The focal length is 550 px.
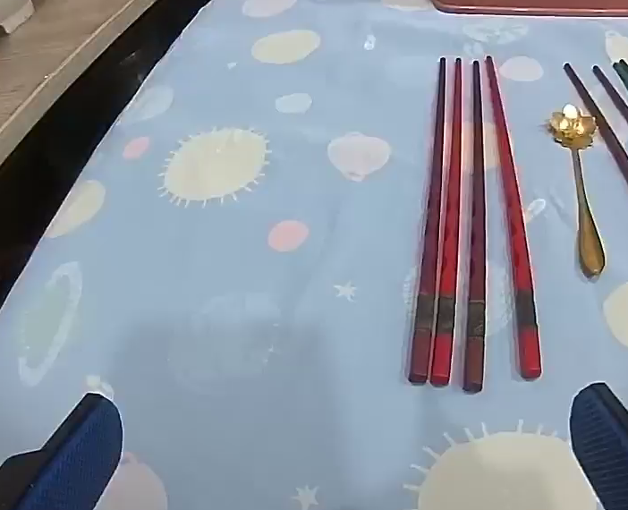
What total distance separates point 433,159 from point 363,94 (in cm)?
8.1

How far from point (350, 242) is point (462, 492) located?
128mm

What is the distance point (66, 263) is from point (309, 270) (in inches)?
5.45

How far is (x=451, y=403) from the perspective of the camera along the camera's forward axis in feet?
0.650

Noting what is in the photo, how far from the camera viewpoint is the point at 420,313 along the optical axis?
0.226m

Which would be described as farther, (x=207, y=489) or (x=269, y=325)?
(x=269, y=325)

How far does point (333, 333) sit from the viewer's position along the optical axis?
22.8 centimetres

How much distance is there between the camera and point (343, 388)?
0.691ft

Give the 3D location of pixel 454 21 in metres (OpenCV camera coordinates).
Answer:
(0.107, -0.180, 0.387)

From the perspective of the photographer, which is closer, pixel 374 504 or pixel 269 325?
pixel 374 504

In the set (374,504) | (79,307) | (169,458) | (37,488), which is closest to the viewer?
(37,488)

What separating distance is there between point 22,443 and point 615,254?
0.947 feet

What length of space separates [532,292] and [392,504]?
0.107 m

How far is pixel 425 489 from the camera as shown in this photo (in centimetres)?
17.8

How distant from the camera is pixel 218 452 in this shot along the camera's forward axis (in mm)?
201

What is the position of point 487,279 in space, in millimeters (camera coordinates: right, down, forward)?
(76, 11, 234)

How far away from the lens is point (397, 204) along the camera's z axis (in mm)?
272

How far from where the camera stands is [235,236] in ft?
0.900

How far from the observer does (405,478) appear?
7.18 inches

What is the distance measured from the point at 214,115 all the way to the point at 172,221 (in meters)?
0.095

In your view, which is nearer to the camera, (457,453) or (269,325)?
(457,453)

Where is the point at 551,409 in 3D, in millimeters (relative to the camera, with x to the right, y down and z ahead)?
(89, 59, 188)

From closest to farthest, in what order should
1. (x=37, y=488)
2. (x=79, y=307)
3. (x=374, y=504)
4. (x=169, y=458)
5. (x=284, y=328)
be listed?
(x=37, y=488) < (x=374, y=504) < (x=169, y=458) < (x=284, y=328) < (x=79, y=307)
